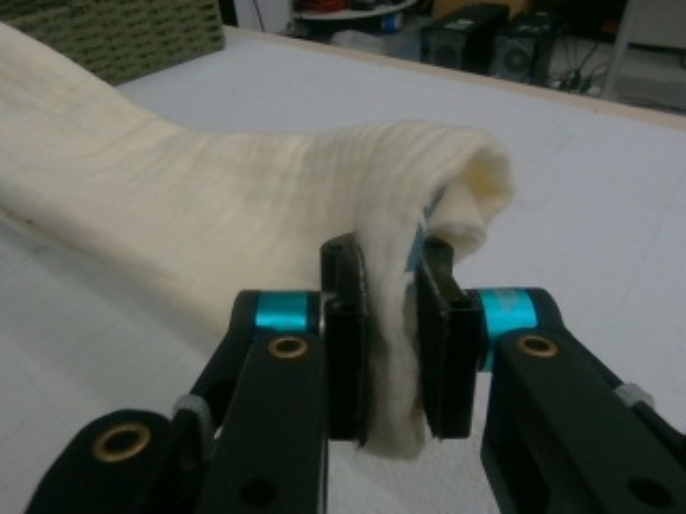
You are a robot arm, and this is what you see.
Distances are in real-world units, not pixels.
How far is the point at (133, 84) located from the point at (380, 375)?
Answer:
46.1 centimeters.
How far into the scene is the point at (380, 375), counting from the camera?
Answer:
8.9 centimeters.
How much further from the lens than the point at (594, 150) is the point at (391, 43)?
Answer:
233.4 centimeters.
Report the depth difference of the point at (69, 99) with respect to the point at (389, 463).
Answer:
6.3 centimeters.
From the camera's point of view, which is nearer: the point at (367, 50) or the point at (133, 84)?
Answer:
The point at (133, 84).
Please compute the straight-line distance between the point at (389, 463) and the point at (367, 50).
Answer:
268.4 centimeters.
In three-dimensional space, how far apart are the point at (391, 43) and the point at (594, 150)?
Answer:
260.1 centimeters.
